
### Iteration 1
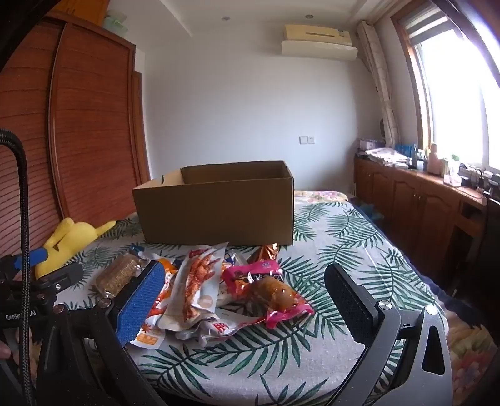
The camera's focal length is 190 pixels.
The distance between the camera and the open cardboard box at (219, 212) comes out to 32 centimetres.
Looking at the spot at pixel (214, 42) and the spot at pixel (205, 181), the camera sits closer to the spot at pixel (205, 181).
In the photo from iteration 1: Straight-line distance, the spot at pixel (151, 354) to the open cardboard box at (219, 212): 24 centimetres.
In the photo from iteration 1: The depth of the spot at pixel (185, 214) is 33 centimetres.

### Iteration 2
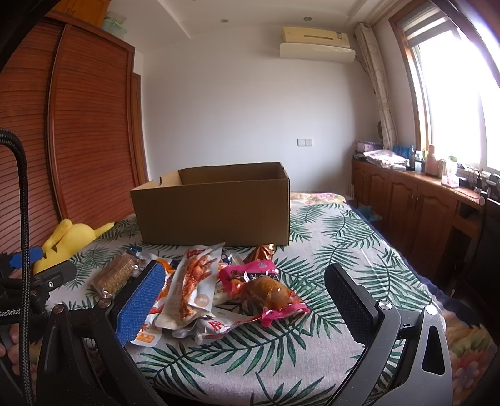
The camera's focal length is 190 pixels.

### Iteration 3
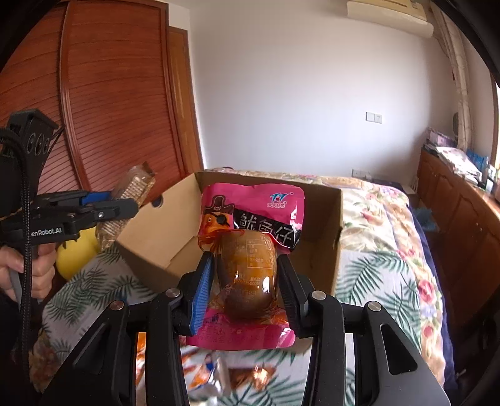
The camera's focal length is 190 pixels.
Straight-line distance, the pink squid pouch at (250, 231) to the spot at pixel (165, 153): 117 centimetres.
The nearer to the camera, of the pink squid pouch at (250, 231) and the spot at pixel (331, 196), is the pink squid pouch at (250, 231).
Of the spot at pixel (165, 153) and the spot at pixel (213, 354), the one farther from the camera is the spot at pixel (165, 153).
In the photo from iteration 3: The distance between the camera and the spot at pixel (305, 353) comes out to 19 centimetres.
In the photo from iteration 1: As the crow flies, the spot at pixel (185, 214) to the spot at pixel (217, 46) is 232 centimetres.
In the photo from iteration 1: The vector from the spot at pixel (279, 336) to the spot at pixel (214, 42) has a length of 259 centimetres.
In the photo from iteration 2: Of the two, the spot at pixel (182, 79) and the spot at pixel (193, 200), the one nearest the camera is the spot at pixel (193, 200).
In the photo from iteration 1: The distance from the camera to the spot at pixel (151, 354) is 14 centimetres.
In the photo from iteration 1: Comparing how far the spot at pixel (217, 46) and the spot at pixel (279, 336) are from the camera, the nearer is the spot at pixel (279, 336).
